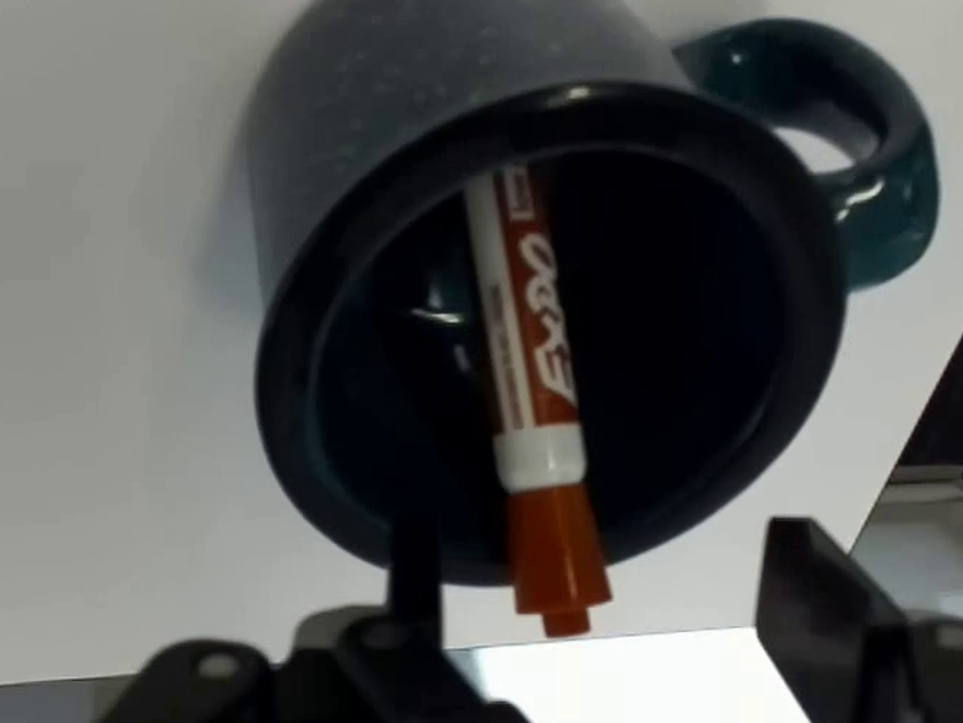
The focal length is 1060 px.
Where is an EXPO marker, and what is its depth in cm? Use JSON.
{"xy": [535, 374], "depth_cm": 18.9}
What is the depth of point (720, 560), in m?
0.34
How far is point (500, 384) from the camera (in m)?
0.19
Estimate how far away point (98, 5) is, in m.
0.20
